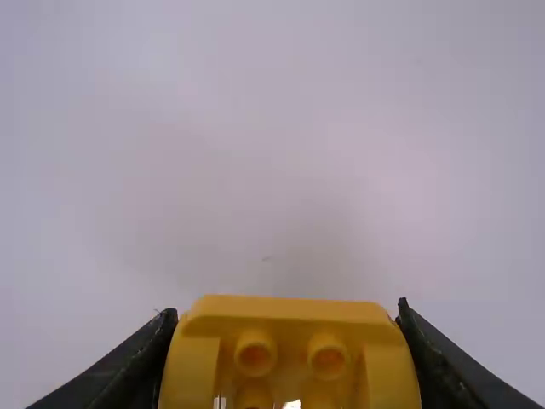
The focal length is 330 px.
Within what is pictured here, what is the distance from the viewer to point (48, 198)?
0.24 meters

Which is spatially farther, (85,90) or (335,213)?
(85,90)

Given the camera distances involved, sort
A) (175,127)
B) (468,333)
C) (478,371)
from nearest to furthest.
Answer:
(478,371), (468,333), (175,127)

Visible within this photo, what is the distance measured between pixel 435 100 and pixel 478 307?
12.8cm

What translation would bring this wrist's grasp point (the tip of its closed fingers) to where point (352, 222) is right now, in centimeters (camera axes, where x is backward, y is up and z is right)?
(-11.5, 2.5, 4.5)

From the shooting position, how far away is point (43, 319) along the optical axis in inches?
9.59

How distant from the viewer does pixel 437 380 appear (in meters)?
0.07

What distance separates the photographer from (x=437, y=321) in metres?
0.20

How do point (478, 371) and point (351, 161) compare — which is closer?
point (478, 371)

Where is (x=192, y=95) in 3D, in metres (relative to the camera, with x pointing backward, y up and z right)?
(-0.225, 0.076, -0.059)

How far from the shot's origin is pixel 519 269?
195mm

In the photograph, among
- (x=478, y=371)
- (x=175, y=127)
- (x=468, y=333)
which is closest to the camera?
(x=478, y=371)

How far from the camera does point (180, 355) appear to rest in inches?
2.78

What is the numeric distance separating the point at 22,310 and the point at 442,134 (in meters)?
0.32

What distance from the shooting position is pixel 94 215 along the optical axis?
237 mm

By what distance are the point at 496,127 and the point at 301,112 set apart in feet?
0.39

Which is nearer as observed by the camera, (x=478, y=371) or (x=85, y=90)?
(x=478, y=371)

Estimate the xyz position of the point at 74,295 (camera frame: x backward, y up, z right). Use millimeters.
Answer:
(-240, -64, -149)

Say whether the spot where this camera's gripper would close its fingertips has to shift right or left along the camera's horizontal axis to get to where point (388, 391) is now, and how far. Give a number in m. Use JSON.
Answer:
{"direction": "right", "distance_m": 0.022}

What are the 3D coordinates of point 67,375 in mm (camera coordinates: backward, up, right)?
(-241, -123, -155)

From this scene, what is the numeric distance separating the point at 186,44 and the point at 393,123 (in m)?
0.15

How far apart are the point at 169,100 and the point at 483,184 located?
208 mm

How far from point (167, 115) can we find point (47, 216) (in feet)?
0.39

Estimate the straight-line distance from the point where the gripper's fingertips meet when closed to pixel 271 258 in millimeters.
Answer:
123

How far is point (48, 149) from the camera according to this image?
24.2cm

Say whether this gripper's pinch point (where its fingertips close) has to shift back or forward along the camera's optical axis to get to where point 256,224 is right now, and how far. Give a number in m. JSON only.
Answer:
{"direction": "forward", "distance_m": 0.124}

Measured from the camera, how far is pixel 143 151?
0.23 metres
